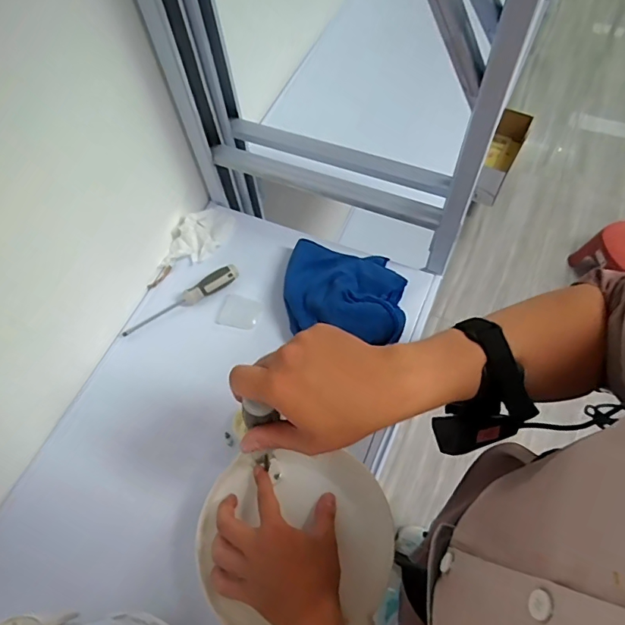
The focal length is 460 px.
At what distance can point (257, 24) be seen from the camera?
59.3 centimetres

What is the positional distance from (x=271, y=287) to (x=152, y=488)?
31.8 cm

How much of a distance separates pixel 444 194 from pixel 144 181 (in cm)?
43.9

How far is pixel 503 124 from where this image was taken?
1818 millimetres

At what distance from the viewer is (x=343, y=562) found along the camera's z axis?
495 millimetres

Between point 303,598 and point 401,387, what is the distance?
0.232 meters

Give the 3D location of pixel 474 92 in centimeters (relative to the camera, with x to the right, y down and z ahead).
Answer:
(15.5, -21.0, 43.9)

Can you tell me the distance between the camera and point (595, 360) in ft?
1.236

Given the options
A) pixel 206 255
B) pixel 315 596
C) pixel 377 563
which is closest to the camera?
pixel 315 596

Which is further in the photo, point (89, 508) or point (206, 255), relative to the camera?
point (206, 255)

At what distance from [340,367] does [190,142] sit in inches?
19.71

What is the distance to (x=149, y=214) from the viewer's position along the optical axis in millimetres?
711

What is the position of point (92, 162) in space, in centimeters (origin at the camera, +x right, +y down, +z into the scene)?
(-30.0, -20.5, 62.6)

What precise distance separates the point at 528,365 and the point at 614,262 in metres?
1.560

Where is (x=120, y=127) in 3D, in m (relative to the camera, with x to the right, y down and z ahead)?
(-0.256, -0.248, 0.612)

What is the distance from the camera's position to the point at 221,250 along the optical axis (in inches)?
28.33

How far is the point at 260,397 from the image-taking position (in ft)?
1.112

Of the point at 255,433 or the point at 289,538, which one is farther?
the point at 289,538

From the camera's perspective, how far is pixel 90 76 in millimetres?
557

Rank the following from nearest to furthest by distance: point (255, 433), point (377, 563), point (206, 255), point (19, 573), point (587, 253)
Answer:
point (255, 433) < point (377, 563) < point (19, 573) < point (206, 255) < point (587, 253)

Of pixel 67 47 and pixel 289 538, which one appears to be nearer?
pixel 289 538

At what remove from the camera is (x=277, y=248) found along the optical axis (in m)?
0.731

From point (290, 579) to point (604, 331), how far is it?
0.349 meters
